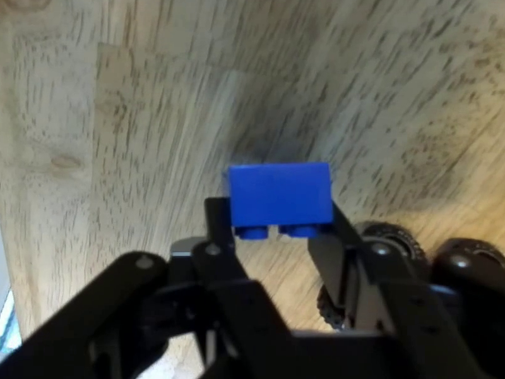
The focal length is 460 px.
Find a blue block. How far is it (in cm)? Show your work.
Location: (278, 191)
Opposite edges: (230, 203), (331, 199)
Apparent size = √((331 - 230)² + (203 - 199)²) = 101 px
True size ≈ 3.2 cm
Depth = focal length × true size / apparent size = 460 × 3.2 / 101 = 14.6 cm
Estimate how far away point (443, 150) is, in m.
0.165
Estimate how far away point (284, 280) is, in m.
0.234
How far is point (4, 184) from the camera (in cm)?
19.7
